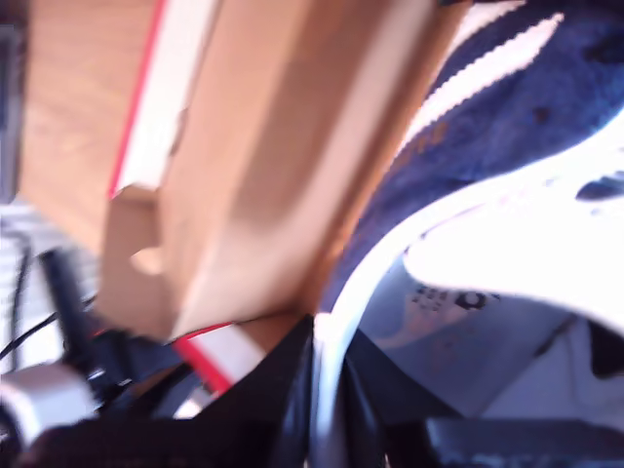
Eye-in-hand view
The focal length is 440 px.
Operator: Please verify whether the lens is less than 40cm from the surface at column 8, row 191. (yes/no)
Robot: No
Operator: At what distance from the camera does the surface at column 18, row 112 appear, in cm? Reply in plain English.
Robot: Looking through the camera, the surface at column 18, row 112 is about 53.5cm away.
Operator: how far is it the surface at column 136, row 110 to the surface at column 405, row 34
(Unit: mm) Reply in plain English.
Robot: The vector from the surface at column 136, row 110 to the surface at column 405, row 34 has a length of 236mm.
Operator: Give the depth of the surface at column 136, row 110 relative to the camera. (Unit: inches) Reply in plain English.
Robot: The camera is separated from the surface at column 136, row 110 by 14.9in.
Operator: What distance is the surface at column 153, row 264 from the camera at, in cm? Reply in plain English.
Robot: The surface at column 153, row 264 is at a depth of 33.9cm.
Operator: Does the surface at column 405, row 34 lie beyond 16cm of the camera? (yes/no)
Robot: Yes
